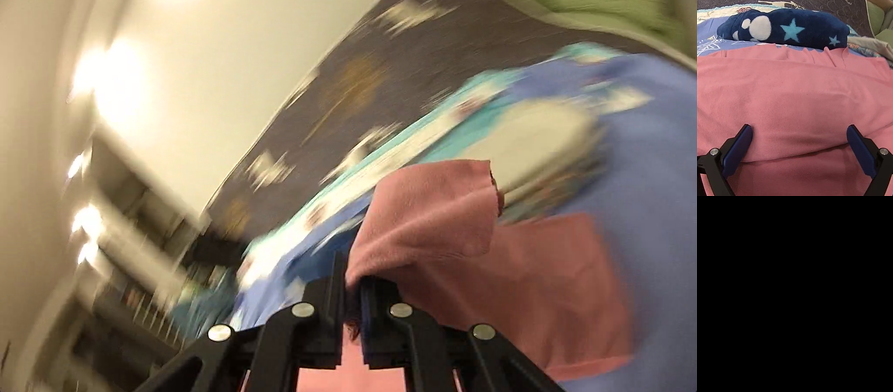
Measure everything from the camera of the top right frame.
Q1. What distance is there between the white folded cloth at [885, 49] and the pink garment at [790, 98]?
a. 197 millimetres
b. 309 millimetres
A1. b

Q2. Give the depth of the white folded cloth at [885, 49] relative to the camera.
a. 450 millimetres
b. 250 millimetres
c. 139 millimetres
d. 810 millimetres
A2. b

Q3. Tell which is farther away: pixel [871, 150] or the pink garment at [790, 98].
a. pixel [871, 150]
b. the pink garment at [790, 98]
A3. b

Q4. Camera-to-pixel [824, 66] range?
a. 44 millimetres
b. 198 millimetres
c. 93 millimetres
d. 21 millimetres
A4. b

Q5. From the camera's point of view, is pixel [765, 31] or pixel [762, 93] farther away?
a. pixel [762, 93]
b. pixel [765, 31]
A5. b

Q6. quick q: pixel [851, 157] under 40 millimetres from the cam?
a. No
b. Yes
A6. a

